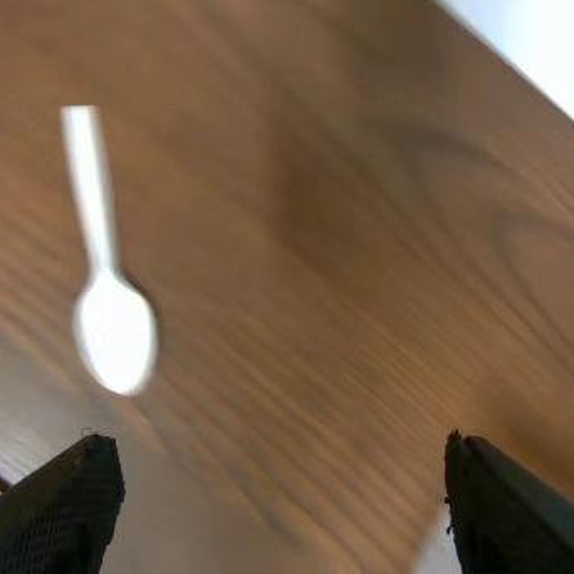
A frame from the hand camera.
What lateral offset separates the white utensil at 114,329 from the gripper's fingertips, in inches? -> Left by 3.6 in.
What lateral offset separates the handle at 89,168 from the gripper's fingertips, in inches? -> Left by 4.4 in.
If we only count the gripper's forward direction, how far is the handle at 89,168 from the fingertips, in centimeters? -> 24.5 cm.
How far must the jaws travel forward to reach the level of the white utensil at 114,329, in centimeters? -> 19.3 cm.
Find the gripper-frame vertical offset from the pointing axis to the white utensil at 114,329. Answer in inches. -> Down by 3.7 in.
